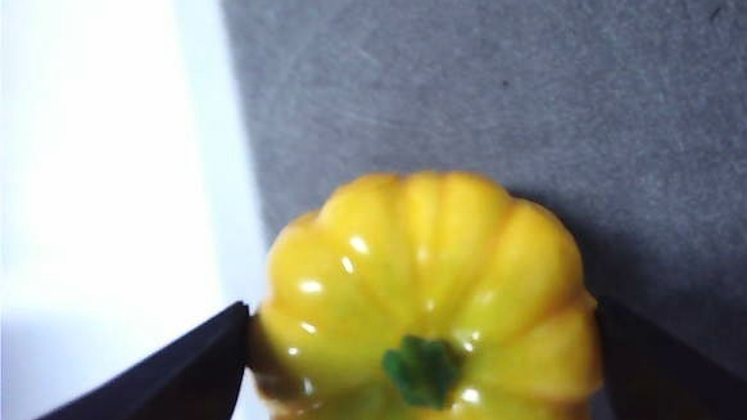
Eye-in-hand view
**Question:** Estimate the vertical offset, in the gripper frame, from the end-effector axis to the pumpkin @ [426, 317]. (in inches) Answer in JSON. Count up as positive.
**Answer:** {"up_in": 0.5}

